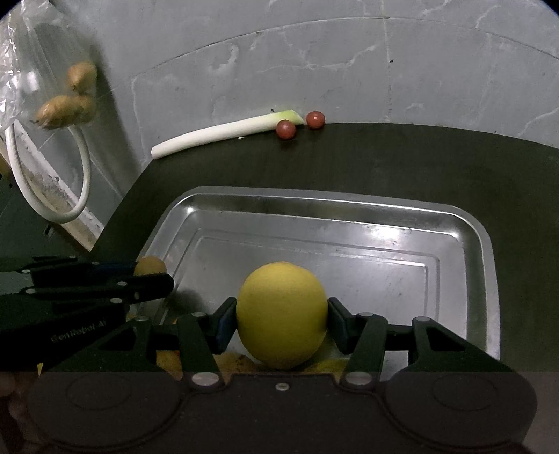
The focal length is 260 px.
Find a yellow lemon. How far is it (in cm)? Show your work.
Pixel: (282, 314)
Opposite edges: (236, 315), (327, 315)
Apparent span = 327 - 236 = 91 px
Physical span ≈ 4.6 cm
Depth = focal length × physical span / apparent span = 260 × 4.6 / 91 = 13.1 cm
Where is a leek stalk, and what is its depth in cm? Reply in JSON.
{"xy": [226, 132], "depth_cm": 33.6}
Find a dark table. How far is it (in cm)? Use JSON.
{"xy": [384, 168], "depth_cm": 24.5}
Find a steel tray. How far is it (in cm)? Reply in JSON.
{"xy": [349, 209], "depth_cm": 20.7}
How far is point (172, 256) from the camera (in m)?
0.24
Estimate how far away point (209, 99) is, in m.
0.32
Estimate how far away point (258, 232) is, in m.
0.23
